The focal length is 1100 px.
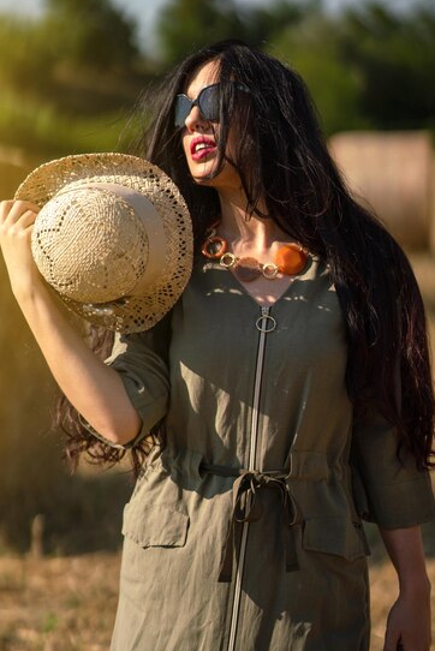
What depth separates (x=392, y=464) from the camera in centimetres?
197

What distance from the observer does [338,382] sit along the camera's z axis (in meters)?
1.89

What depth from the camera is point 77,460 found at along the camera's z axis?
2170 mm

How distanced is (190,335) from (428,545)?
2.70m

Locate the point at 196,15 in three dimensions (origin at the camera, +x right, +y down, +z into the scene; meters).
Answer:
(-0.91, -13.39, 47.17)

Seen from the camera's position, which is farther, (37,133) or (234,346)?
(37,133)

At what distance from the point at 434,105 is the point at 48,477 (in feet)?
121

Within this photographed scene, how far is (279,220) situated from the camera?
2.00 meters

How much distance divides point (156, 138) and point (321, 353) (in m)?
0.52

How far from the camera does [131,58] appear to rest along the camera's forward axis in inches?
1835

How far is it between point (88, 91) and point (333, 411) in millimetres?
42810

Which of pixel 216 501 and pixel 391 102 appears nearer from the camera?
pixel 216 501

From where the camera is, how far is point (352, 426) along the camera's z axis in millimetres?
1994

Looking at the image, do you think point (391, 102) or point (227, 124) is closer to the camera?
point (227, 124)

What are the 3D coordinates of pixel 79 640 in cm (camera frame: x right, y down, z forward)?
(-41, 93, 324)

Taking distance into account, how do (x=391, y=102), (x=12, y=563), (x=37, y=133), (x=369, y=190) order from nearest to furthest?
1. (x=12, y=563)
2. (x=37, y=133)
3. (x=369, y=190)
4. (x=391, y=102)

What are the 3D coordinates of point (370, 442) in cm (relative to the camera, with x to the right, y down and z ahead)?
(28, 21, 197)

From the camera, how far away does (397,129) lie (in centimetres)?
3866

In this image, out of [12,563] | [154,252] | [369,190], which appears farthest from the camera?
[369,190]

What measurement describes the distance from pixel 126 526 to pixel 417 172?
10.3 m

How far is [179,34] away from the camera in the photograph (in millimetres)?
45735

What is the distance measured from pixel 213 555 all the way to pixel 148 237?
55cm

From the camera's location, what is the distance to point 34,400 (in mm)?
4318
